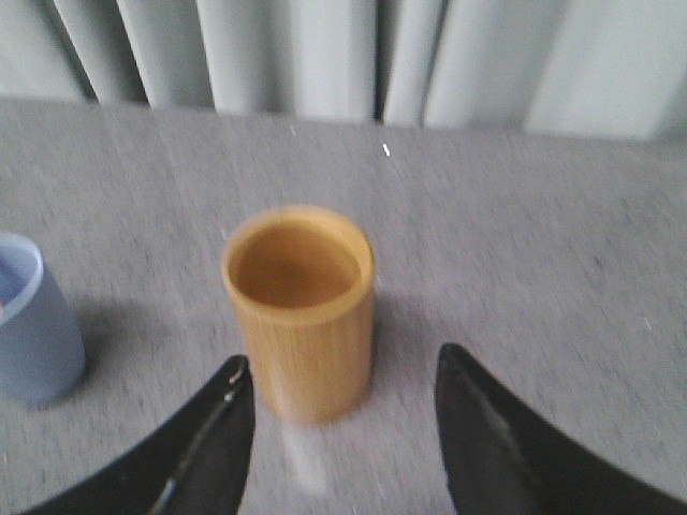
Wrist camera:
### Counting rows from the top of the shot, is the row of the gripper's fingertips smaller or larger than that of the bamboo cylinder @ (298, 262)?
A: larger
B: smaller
A

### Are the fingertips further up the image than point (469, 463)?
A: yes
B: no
A

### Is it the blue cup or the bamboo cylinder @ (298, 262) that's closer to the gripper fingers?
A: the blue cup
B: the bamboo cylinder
B

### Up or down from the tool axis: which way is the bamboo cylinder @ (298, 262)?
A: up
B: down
B

